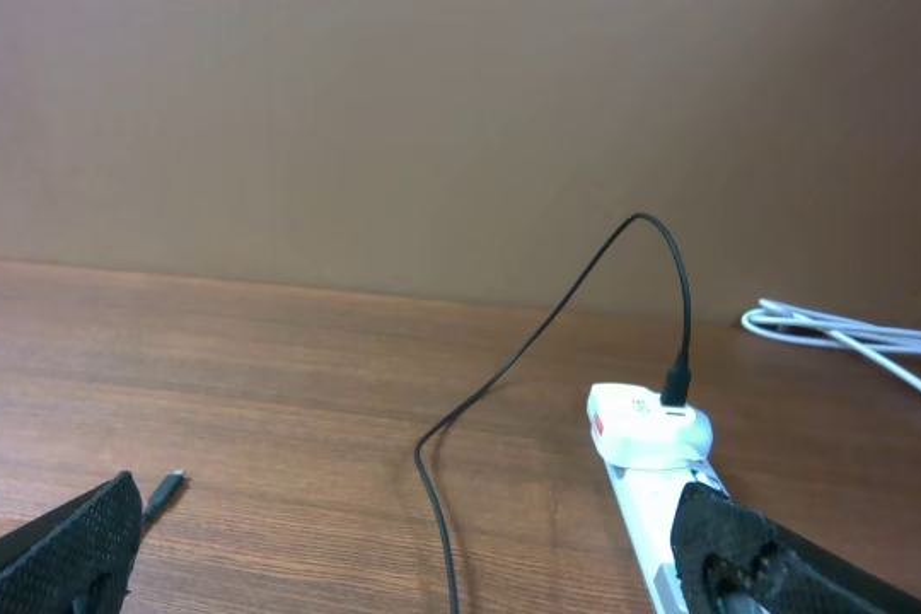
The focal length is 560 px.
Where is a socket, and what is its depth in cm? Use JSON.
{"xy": [650, 510], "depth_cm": 31.8}
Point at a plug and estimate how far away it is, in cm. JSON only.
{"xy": [167, 492], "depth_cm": 34.0}
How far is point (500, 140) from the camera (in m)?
0.551
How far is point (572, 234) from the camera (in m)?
0.585
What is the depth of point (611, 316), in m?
0.607
